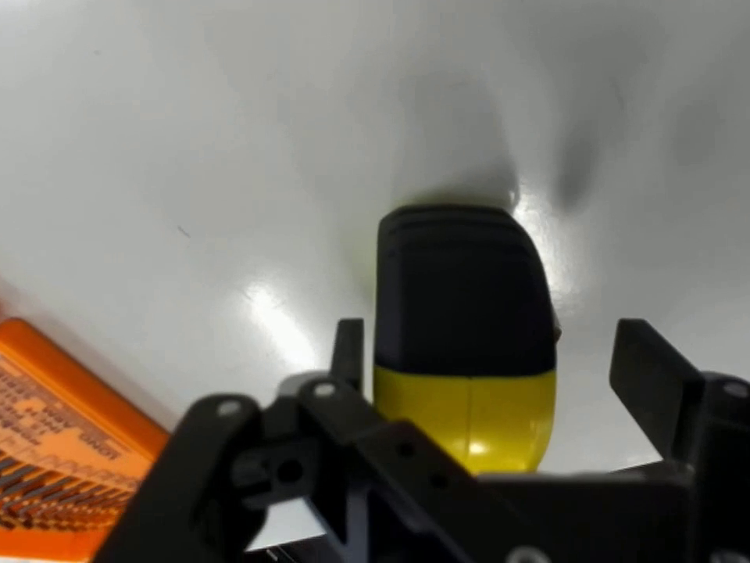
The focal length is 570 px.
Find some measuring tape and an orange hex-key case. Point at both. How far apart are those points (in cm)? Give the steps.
Measuring tape: pixel (467, 297), depth ≈ 14.3 cm
Orange hex-key case: pixel (50, 423), depth ≈ 23.8 cm
Difference across the image ≈ 16.8 cm
Depth difference = 23.8 − 14.3 = 9.5 cm
Total distance = √(difference across the image² + depth difference²) = √(16.8² + 9.5²) = 19.3 cm
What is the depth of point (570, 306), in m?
0.206
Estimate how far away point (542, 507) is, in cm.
8.9
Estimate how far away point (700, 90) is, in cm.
15.9
